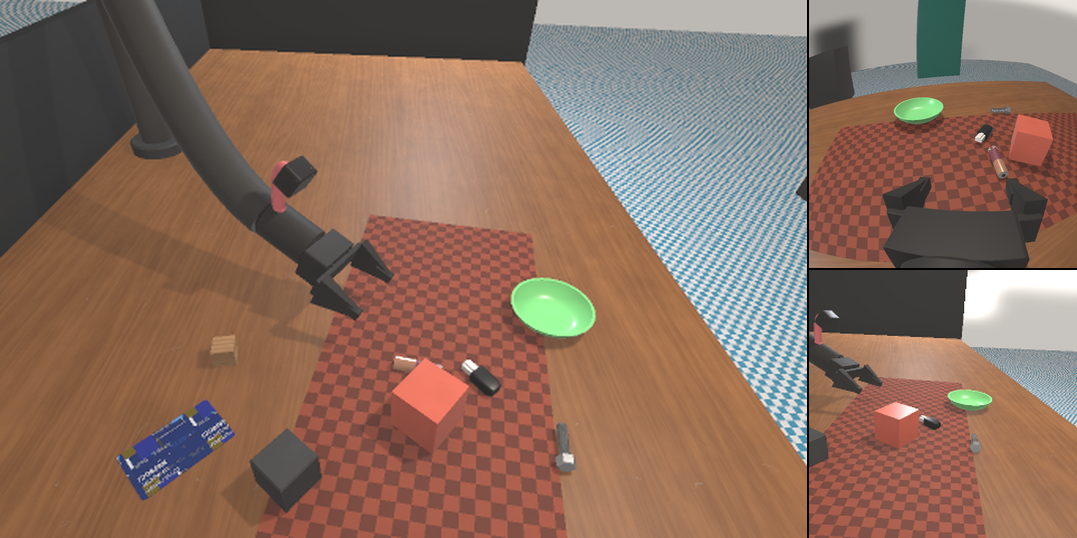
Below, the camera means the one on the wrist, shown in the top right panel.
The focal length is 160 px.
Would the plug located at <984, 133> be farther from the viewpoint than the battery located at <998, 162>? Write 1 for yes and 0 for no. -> 1
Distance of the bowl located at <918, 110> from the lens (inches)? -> It's about 13.3 inches away.
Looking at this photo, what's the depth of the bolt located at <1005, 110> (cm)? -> Somewhere near 32.0 centimetres.
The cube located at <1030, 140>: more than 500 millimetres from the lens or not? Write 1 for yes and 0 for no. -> 0
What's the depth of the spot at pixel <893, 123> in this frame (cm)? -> That's 30.2 centimetres.
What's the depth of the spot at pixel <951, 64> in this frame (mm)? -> Its depth is about 2672 millimetres.
